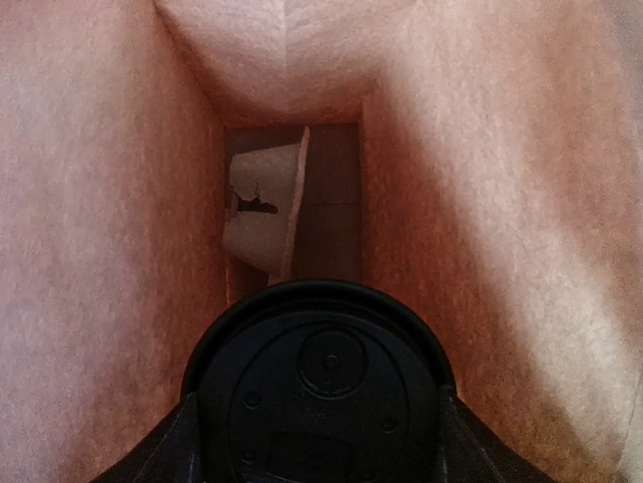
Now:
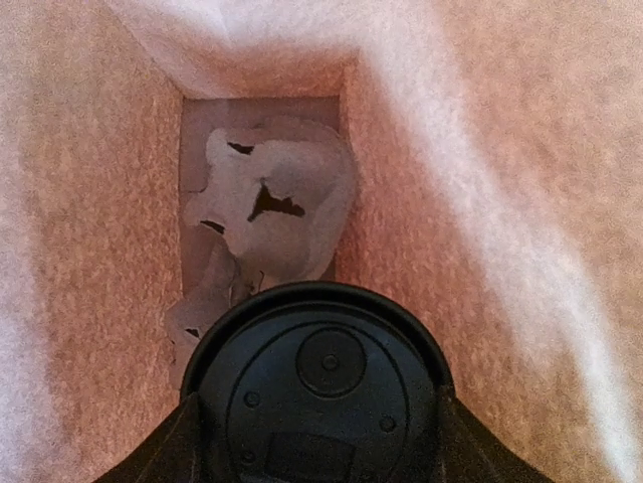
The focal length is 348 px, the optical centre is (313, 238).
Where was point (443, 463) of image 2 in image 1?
on the gripper
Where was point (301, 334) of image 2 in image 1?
moved
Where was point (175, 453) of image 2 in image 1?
on the gripper
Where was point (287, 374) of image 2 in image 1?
moved
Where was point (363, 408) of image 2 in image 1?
moved
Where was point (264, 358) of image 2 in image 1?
moved
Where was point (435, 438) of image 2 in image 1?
on the gripper
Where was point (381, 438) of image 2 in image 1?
moved
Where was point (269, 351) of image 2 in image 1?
moved
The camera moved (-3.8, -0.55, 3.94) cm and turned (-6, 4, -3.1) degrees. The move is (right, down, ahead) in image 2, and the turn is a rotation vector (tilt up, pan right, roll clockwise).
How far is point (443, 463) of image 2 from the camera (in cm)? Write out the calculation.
Match in image 1: it moves with the camera, so can't triangulate
Estimated depth ≈ 6.3 cm
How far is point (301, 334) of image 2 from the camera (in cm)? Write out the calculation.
Match in image 1: it moved, so can't triangulate
Estimated depth ≈ 9.2 cm
